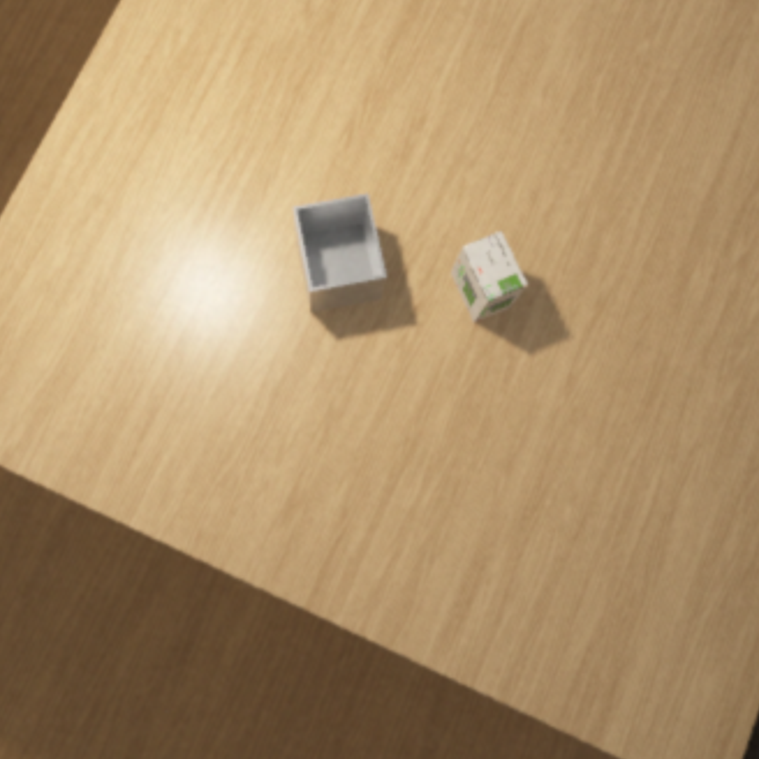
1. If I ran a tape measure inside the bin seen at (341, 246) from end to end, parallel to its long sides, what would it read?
98 mm
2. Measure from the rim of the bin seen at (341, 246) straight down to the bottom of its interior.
85 mm
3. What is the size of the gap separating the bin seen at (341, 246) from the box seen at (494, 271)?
93 mm
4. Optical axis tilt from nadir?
12°
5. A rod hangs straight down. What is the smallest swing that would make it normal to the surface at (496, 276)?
0°
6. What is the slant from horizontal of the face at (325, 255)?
0°
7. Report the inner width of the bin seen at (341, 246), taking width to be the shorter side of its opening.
83 mm
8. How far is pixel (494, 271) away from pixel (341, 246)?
206 mm
